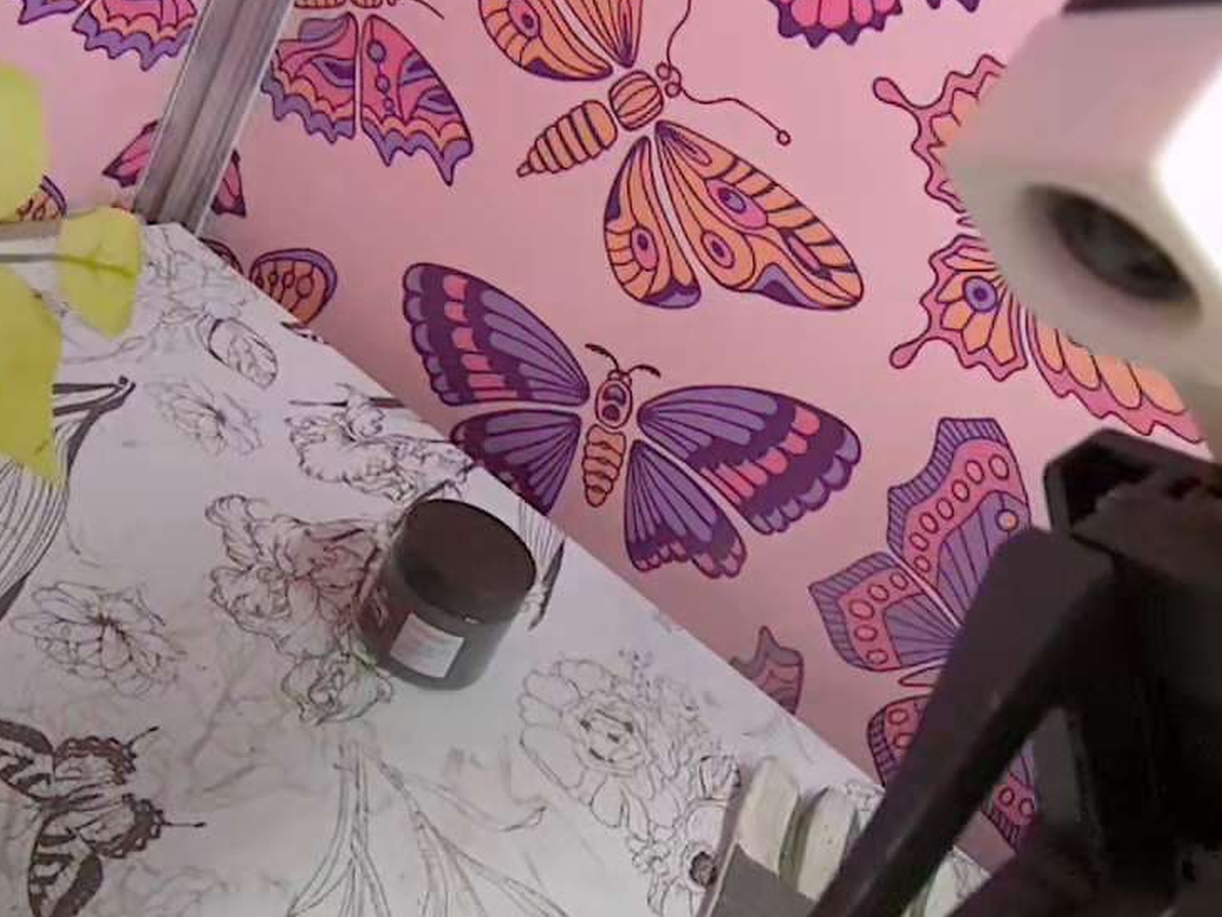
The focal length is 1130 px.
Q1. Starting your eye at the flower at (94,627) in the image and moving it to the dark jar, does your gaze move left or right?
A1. right

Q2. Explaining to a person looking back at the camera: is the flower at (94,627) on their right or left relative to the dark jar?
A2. right

